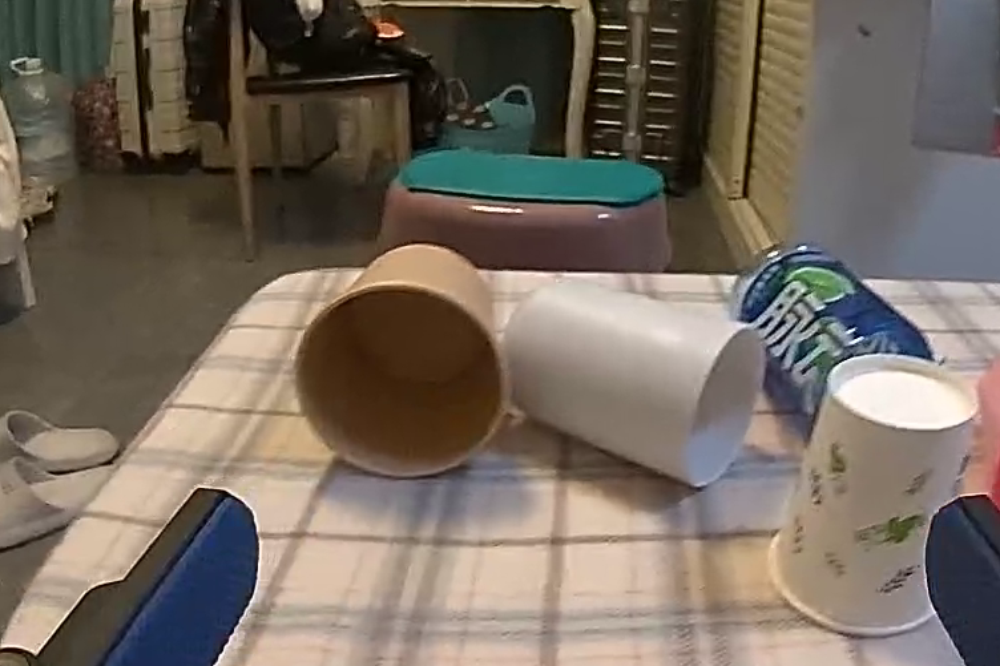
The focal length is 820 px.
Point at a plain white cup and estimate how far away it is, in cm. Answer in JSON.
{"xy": [660, 386], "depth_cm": 32.1}
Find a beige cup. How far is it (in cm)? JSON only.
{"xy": [402, 386], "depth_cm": 39.5}
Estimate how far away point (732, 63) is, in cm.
230.2
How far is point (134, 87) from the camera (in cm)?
254.2
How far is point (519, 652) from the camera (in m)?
0.251
